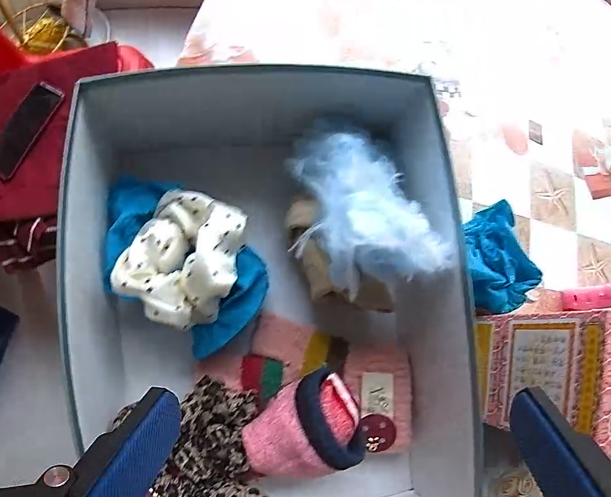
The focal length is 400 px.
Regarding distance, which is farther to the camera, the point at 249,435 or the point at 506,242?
the point at 506,242

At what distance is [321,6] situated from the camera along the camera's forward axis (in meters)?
0.320

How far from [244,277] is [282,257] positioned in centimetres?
5.0

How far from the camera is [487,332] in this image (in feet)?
0.823

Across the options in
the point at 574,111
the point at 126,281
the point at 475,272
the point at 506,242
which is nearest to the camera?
the point at 126,281

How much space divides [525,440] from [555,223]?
306 mm

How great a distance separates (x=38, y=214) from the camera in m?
0.464

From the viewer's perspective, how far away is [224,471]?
8.01 inches

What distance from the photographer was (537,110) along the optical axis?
343mm

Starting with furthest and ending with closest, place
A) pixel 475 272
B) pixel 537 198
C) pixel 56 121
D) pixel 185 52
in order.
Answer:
1. pixel 56 121
2. pixel 537 198
3. pixel 185 52
4. pixel 475 272

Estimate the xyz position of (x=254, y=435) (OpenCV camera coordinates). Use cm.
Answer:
(-3.0, 10.4, 20.2)

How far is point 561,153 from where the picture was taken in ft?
1.112

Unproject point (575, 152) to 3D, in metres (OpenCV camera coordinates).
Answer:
(0.286, -0.110, 0.343)

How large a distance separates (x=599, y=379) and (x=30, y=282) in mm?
985

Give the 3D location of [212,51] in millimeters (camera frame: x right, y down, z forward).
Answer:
(-81, -166, 297)

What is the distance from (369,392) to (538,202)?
238 millimetres

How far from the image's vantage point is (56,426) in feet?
2.281

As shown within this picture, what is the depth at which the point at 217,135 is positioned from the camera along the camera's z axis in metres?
0.267

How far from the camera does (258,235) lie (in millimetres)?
275

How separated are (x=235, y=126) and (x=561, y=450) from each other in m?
0.254

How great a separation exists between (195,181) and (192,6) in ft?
3.001

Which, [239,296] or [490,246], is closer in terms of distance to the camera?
[239,296]

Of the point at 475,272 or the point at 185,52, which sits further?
the point at 185,52
